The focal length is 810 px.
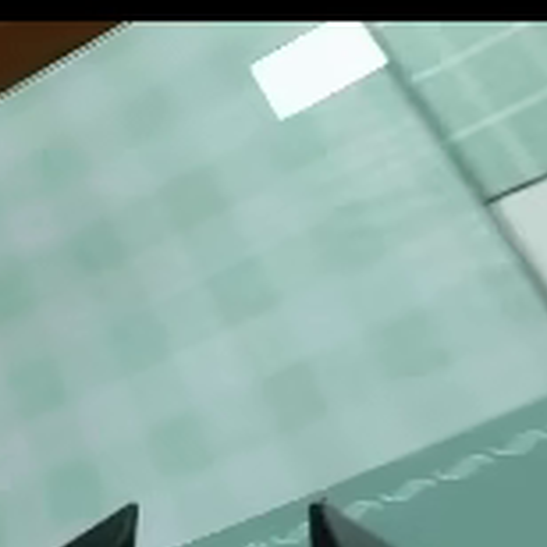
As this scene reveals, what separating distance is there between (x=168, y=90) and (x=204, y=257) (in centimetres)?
14.3

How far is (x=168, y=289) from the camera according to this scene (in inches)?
22.30

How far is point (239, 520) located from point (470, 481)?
14.1 cm

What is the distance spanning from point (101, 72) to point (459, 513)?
1.384 ft

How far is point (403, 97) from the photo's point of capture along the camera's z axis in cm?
59.1

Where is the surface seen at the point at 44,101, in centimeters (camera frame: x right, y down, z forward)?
(-18.0, -13.5, 64.8)

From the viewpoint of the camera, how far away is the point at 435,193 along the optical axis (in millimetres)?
559

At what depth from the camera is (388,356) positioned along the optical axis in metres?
0.518

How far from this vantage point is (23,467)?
536mm

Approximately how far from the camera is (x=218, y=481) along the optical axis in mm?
506

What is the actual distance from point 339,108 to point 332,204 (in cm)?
7.5

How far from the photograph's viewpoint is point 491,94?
58.1 cm

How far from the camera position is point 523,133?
1.856 ft

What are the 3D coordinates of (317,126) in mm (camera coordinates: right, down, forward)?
(31, -103, 595)

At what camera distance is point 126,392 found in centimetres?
54.1

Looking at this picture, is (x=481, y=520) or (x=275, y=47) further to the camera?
(x=275, y=47)

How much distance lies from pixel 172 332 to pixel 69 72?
240 millimetres

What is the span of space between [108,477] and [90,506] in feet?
0.072

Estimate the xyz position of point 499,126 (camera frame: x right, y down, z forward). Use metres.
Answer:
(0.150, -0.097, 0.571)
